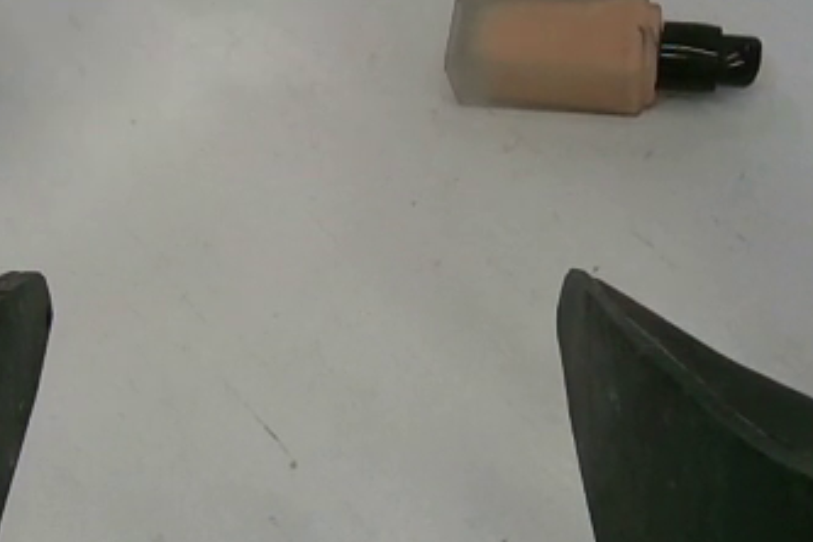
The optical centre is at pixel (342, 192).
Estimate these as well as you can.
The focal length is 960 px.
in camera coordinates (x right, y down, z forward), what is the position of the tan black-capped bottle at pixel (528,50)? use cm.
[6.1, -4.7, 31.6]
